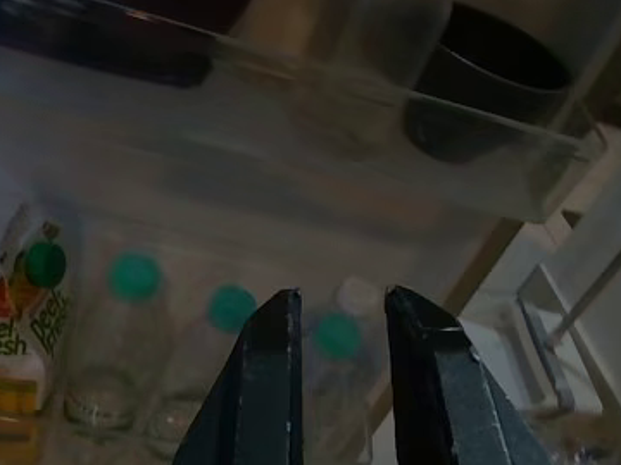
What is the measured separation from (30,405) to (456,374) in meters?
0.491

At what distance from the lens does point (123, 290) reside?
1.727 feet

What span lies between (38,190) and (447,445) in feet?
1.619

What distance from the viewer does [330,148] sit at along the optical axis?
17.19 inches

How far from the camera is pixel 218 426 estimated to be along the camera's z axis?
7.9 cm

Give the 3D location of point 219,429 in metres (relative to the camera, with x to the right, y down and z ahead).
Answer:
(-0.010, 0.022, 0.078)

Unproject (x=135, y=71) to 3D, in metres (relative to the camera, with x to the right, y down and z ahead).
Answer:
(-0.098, -0.090, 0.392)

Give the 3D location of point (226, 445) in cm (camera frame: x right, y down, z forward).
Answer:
(-0.9, 2.3, 7.4)

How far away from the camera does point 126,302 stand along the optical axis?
0.544m

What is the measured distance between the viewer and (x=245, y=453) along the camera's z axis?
7.2cm

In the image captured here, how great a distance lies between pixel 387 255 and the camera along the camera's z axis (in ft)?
1.920

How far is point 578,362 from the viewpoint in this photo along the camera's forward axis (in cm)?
125.6

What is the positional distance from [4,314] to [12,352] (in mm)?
30

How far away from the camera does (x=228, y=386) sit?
0.083 metres

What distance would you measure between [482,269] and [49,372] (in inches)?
14.22

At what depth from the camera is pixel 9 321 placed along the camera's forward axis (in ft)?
1.590

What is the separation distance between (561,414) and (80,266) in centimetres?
90.6
